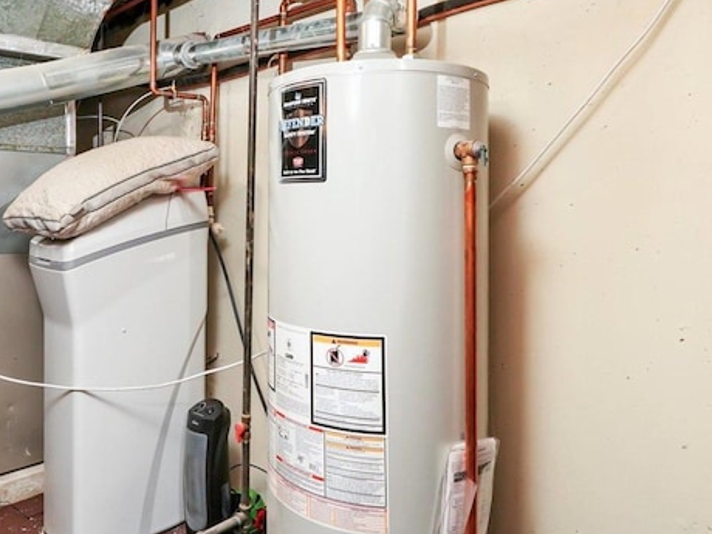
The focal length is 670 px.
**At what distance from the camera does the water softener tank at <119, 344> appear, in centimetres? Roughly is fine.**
194

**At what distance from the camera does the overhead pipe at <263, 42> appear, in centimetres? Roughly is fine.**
190

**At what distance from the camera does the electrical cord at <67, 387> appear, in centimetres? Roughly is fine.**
190

